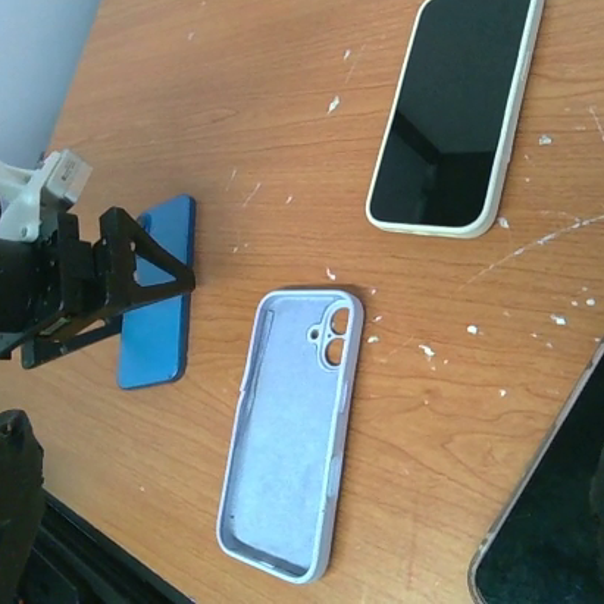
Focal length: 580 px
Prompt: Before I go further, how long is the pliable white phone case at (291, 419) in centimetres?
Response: 15.3 centimeters

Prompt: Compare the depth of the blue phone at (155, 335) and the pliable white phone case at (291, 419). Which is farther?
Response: the blue phone

